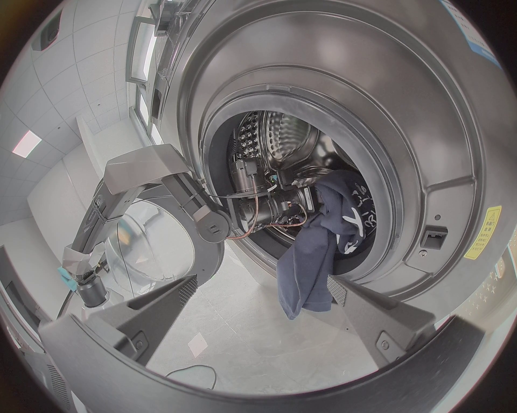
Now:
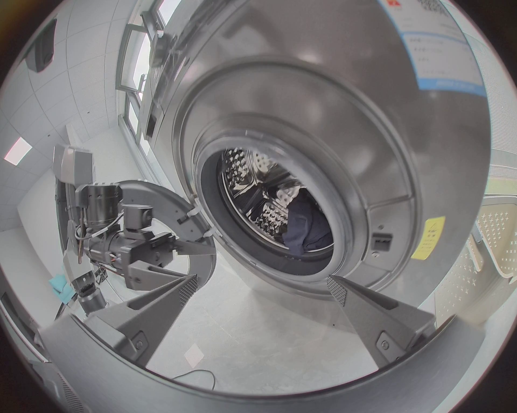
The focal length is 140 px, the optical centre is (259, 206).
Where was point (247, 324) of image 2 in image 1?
[253, 321]
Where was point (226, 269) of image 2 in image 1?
[234, 261]
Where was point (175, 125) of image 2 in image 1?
[181, 96]
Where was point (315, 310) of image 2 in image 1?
[329, 312]
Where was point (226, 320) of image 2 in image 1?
[231, 316]
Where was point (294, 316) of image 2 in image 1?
[304, 316]
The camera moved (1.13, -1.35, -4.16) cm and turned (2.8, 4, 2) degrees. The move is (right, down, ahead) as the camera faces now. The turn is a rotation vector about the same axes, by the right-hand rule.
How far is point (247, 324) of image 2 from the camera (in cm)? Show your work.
Match in image 1: (253, 321)
Lens distortion: too large to triangulate
Depth ≈ 48.4 cm
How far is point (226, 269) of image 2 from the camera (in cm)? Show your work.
Match in image 1: (234, 261)
Lens distortion: small
With the camera's turn undone = (234, 261) rotated by (-2.8, -4, -2) degrees = (225, 271)
Shift in y = 271 − 269 = 2 px, too small to triangulate
Depth ≈ 84.1 cm
